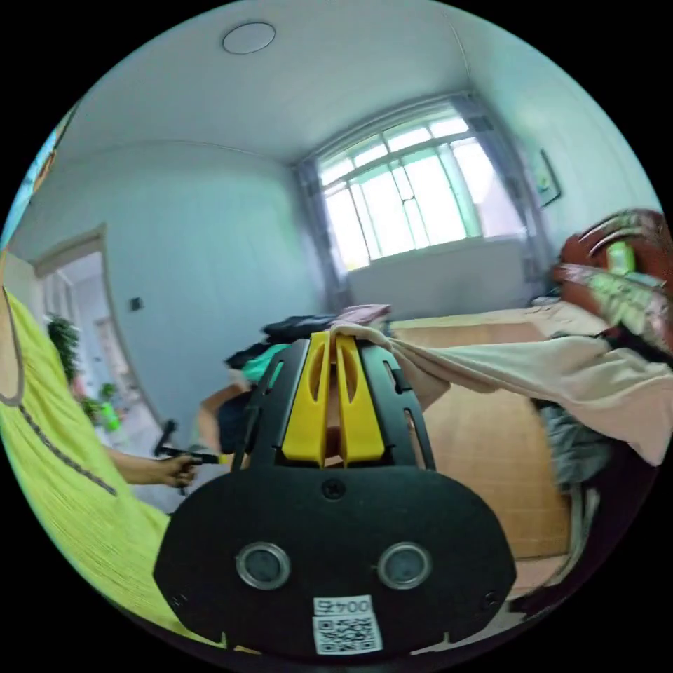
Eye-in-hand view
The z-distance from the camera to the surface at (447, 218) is 1.81 m.
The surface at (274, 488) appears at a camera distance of 0.04 m.
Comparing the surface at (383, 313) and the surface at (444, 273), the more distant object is the surface at (444, 273).
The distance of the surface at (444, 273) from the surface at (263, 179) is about 2.67 m.
